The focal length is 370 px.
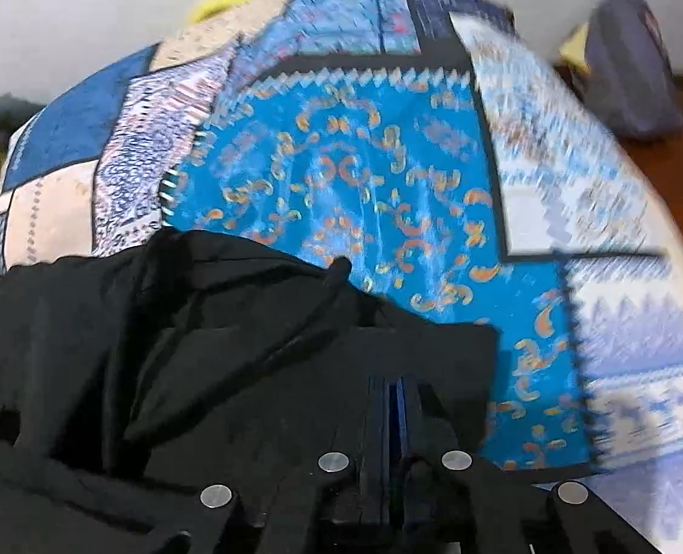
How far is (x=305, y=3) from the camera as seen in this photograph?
0.336m

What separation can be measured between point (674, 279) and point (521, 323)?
0.126 m

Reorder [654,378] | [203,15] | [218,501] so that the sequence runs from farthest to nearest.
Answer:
1. [203,15]
2. [654,378]
3. [218,501]

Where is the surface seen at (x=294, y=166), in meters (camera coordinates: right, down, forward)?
(-0.032, -0.073, 0.236)

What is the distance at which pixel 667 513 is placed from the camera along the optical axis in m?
0.095

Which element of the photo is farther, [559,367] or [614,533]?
[559,367]

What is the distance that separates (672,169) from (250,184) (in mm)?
1071

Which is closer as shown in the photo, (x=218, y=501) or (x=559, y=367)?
(x=218, y=501)

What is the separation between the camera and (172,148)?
31.9 centimetres

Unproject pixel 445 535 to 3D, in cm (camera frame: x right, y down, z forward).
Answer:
(2.0, 5.3, 6.0)

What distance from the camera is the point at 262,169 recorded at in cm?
23.9

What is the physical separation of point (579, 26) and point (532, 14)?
0.165 meters

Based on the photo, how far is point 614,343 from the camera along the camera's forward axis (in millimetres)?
160

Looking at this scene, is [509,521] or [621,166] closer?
[509,521]

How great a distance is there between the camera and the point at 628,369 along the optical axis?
0.150 meters

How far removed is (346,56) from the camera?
261 mm

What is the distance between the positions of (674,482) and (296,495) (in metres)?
0.185

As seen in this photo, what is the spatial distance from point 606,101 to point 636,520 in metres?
1.041

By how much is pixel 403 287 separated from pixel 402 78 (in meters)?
0.162

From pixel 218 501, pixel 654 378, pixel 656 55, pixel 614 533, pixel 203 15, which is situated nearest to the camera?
pixel 614 533

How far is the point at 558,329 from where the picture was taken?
0.568ft

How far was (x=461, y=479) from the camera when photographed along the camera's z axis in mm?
67

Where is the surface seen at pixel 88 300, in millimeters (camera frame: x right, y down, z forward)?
(-136, 10, 164)
